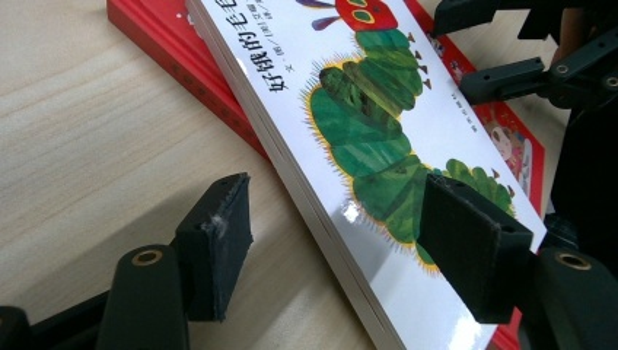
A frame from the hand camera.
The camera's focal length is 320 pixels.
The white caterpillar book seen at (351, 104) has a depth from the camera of 13.6 centimeters.
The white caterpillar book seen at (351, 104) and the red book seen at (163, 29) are 7.8 centimeters apart.
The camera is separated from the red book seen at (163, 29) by 11.5 centimeters.
